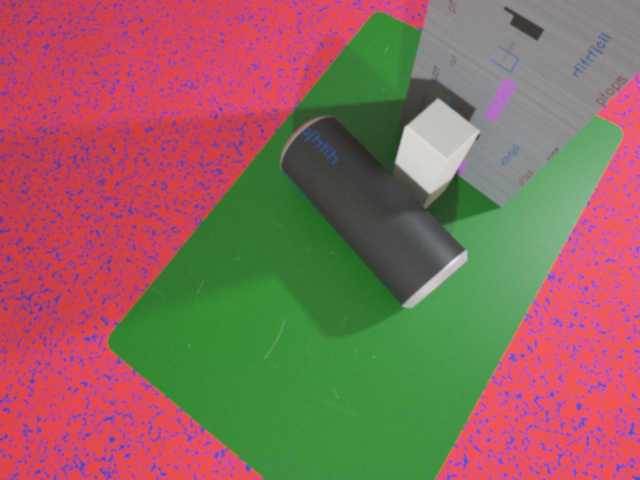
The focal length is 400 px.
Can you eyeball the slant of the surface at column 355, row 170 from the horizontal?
about 5 degrees
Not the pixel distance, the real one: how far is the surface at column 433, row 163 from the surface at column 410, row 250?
about 5 cm
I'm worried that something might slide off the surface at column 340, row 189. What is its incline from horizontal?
about 28 degrees
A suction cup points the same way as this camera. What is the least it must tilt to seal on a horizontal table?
about 18 degrees
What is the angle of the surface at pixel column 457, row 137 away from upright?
about 90 degrees
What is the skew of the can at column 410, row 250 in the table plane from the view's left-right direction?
about 51 degrees
